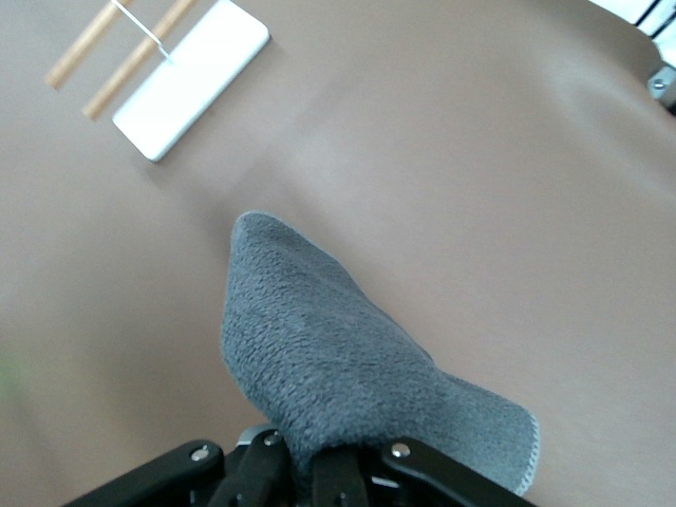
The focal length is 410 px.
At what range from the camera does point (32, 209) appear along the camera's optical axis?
588 mm

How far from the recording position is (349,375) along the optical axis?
0.123 metres

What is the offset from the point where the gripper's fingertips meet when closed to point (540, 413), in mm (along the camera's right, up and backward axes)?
(197, -88, -213)

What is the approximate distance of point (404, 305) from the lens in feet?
1.407

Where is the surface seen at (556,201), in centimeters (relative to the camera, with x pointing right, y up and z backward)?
(22.0, 5.5, -41.4)

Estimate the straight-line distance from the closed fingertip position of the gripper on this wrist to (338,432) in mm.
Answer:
55

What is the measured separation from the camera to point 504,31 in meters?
0.470

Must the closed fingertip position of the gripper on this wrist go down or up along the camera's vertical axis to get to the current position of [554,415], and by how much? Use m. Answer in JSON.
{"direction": "down", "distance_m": 0.089}

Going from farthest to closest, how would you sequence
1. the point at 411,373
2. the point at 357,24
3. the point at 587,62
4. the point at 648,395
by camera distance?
the point at 357,24, the point at 587,62, the point at 648,395, the point at 411,373

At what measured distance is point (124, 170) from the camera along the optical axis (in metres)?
0.563

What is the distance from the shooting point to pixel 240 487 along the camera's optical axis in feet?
0.294

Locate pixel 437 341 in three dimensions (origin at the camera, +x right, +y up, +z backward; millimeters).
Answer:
(98, -87, -413)

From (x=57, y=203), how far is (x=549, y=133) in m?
0.646

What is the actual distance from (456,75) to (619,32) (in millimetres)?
172

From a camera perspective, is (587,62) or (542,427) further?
(587,62)

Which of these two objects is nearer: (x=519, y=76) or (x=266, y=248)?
(x=266, y=248)

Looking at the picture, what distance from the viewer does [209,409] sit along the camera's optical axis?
0.455 metres

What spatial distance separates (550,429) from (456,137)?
1.015 ft

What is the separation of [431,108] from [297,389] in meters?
0.426

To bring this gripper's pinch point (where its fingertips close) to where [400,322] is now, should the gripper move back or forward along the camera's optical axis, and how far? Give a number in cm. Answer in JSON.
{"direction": "forward", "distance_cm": 26.2}

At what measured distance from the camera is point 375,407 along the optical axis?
119 mm

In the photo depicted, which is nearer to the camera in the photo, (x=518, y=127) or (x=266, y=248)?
(x=266, y=248)

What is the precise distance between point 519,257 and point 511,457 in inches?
12.10

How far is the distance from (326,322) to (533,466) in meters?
0.088

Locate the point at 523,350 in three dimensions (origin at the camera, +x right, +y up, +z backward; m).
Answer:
(0.176, -0.092, -0.392)

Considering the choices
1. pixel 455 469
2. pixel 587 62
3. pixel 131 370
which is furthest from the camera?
pixel 131 370

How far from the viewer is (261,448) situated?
11.3cm
